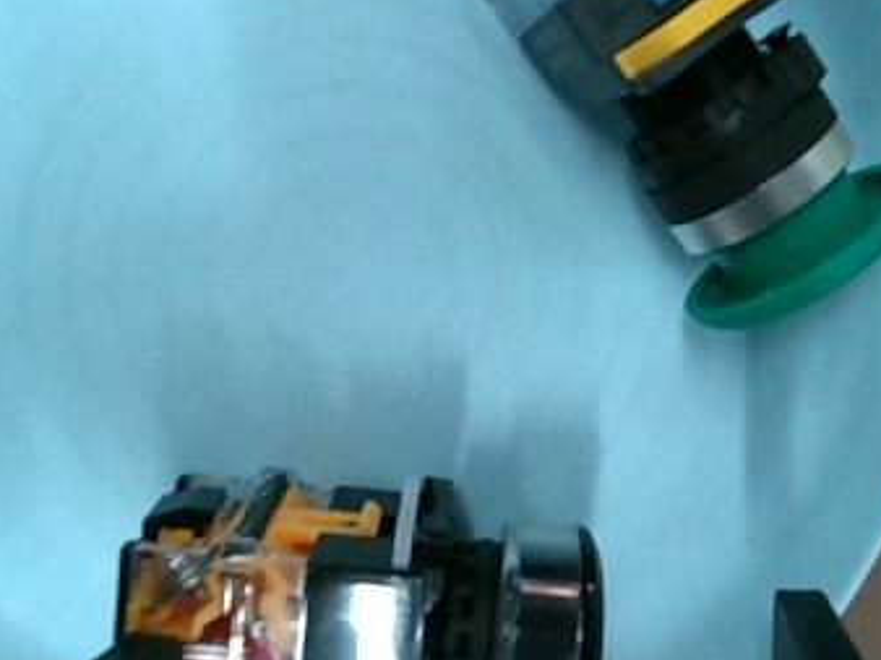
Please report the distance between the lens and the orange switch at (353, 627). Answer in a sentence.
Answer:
That's 0.128 m.
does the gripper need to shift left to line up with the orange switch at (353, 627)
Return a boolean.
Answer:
True
